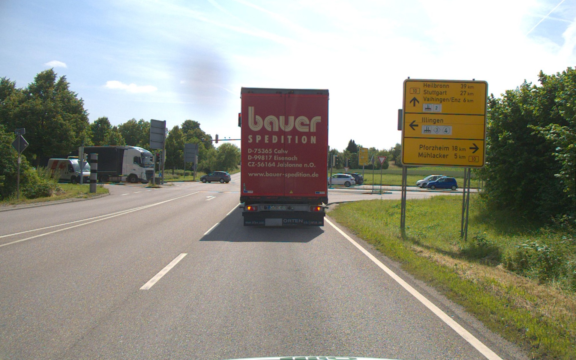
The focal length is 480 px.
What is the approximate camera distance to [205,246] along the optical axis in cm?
1037

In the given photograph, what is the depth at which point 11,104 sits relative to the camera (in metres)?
41.0

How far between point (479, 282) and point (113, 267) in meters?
5.70

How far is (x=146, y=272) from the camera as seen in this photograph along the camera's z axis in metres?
7.63

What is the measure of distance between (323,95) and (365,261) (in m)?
6.26

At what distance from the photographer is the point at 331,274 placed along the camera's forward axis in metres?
7.61

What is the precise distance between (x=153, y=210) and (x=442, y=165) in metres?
11.8

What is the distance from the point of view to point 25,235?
37.7 ft

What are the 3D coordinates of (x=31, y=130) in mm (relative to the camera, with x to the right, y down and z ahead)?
(-21952, -3688, 40714)

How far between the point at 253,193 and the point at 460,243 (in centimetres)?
602

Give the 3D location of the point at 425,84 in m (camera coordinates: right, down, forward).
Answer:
(4.06, -2.69, 14.77)

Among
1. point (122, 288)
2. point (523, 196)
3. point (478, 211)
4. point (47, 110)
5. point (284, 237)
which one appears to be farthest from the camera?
point (47, 110)

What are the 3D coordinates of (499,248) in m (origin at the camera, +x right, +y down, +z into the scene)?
(5.28, 1.74, 12.34)

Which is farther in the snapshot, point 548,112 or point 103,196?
point 103,196

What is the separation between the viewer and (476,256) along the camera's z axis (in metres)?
12.4

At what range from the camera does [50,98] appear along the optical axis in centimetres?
4293

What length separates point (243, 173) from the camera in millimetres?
13886

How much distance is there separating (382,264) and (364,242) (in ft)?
9.07

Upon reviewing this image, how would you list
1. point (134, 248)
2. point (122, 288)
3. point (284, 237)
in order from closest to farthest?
point (122, 288) → point (134, 248) → point (284, 237)

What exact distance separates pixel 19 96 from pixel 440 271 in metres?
44.2

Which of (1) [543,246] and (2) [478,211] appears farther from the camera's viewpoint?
(2) [478,211]

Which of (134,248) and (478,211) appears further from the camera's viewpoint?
(478,211)

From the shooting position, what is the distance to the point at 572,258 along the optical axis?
30.3 ft
